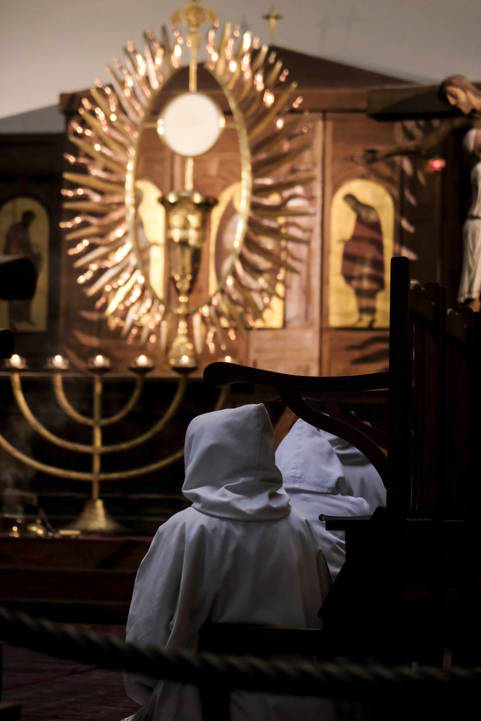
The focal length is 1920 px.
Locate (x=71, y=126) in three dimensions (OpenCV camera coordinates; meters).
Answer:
(-1.15, -1.59, 13.09)

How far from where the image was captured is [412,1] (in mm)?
13352

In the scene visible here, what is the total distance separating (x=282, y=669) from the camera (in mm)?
1910

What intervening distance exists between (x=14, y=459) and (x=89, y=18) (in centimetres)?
425

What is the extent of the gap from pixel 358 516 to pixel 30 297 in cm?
172

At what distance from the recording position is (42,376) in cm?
1068

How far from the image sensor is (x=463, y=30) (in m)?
13.2

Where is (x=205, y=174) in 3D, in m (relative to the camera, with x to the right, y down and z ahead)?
(-0.24, -1.24, 12.87)

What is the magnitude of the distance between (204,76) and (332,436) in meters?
8.23

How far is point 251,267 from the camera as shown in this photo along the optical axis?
40.7 ft

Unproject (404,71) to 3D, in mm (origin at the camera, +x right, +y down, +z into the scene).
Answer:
(1125, -1981, 13187)

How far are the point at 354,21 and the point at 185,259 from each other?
2.52m

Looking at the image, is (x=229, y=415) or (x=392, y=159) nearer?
(x=229, y=415)

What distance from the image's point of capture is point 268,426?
416 cm

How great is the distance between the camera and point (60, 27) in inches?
557

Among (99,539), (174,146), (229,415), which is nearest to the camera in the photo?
(229,415)

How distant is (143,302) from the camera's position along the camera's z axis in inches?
493

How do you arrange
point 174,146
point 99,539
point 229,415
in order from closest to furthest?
point 229,415 < point 99,539 < point 174,146

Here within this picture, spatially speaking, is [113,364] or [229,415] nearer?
[229,415]

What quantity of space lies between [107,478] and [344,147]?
3.83 m

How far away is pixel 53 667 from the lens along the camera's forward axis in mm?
7051

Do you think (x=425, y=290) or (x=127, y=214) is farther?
(x=127, y=214)

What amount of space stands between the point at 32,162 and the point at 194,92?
185 centimetres
